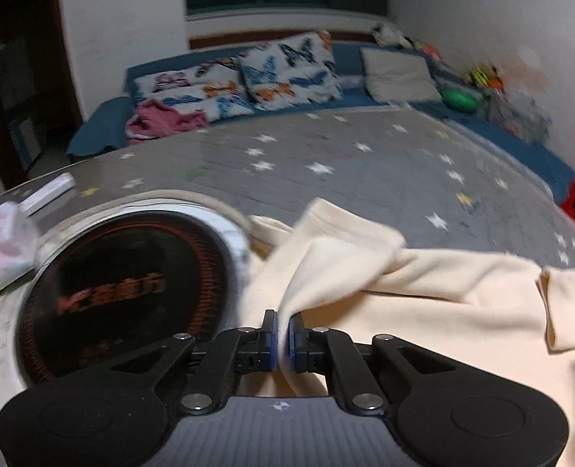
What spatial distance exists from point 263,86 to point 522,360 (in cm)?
177.2

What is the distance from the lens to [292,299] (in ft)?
0.55

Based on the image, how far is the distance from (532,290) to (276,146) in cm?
37.5

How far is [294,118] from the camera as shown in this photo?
1.698ft

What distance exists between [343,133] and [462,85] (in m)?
2.04

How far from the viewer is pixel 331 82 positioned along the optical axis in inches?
68.07

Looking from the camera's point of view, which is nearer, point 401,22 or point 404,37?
point 404,37

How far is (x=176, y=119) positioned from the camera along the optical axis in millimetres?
1276

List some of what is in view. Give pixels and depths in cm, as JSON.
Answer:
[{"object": "cooktop", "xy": [123, 292], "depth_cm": 22.6}]

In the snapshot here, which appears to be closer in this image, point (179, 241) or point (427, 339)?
point (427, 339)

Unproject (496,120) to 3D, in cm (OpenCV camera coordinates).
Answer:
(141.8, -78.5, 151.9)

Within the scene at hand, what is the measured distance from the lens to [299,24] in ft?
6.62

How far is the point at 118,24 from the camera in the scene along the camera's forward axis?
1.24 m

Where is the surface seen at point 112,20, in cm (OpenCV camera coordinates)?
(-106.0, -133.0, 120.1)

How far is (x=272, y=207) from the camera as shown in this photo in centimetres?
30.7

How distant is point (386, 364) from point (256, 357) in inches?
1.75

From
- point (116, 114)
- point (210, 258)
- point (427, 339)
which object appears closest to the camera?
point (427, 339)

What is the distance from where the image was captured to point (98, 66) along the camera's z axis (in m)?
1.35
